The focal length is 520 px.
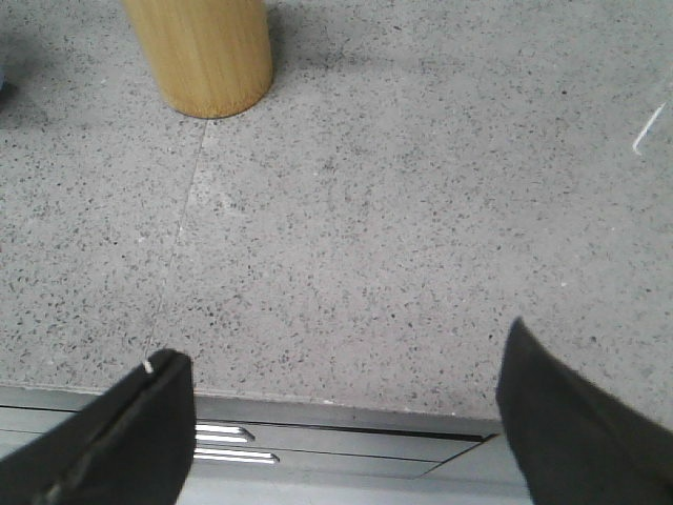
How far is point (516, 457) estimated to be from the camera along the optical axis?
106mm

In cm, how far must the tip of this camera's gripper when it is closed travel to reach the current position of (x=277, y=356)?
15.9

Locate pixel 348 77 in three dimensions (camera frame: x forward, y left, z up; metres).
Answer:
(0.362, -0.011, 0.114)

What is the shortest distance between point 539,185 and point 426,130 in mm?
78

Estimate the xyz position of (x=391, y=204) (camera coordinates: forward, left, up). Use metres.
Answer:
(0.312, -0.035, 0.022)

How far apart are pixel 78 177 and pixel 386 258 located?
0.650 feet

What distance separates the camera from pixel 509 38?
0.38 m

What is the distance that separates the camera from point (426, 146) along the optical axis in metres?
0.33

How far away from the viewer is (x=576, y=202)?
31.0 centimetres

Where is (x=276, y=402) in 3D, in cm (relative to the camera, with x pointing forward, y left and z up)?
(26.2, 2.9, -8.2)

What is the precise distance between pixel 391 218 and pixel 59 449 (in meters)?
0.25

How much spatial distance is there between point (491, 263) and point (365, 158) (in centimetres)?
10.1

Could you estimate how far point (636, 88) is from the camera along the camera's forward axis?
0.35 metres

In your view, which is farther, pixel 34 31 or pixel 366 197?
pixel 34 31

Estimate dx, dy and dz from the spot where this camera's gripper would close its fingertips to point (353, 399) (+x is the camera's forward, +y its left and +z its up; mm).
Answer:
(142, -7, -47)

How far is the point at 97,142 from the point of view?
338 millimetres

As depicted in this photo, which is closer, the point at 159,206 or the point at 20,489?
the point at 20,489

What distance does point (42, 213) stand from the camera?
0.31 m

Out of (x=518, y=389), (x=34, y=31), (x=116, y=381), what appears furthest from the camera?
(x=34, y=31)

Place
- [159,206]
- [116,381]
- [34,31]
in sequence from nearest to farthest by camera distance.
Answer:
1. [116,381]
2. [159,206]
3. [34,31]

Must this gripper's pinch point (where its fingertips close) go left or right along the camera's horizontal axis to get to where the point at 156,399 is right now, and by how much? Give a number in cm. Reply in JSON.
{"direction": "left", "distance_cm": 3.5}

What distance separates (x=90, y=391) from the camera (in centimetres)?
26.3

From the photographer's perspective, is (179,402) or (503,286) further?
(503,286)

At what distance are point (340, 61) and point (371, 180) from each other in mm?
104

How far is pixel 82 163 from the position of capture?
330 millimetres

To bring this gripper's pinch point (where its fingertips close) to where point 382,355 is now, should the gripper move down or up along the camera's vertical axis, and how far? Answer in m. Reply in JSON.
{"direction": "down", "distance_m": 0.028}

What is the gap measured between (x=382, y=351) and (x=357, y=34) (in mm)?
238
